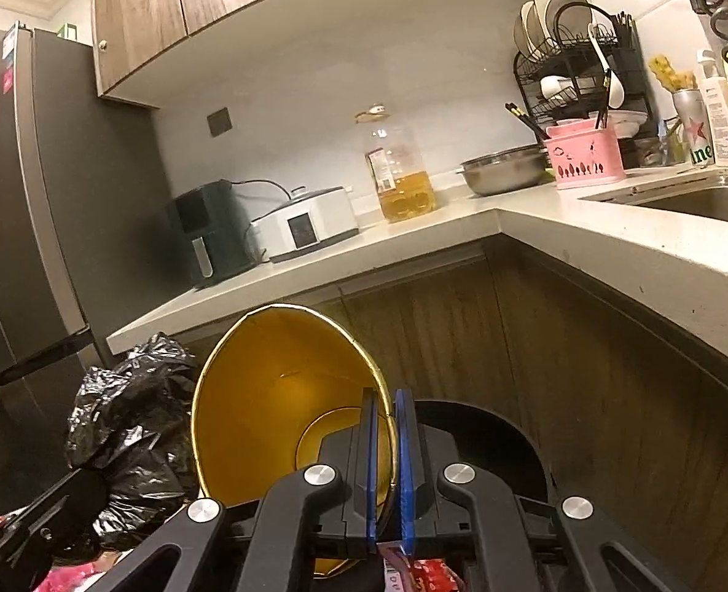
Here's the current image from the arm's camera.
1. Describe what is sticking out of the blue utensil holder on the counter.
The utensil holder is pink, not blue, and it has black-handled utensils sticking out of it.
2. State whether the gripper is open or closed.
Nearly closed, on a rim
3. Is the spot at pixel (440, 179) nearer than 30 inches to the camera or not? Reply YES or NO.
NO
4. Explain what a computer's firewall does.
A firewall monitors network traffic and blocks connections that its rules do not allow.
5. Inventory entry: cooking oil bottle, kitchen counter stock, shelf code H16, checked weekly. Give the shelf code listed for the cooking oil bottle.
The shelf code listed for the cooking oil bottle is H16.
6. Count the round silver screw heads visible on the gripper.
There are four round silver screw heads on the gripper.
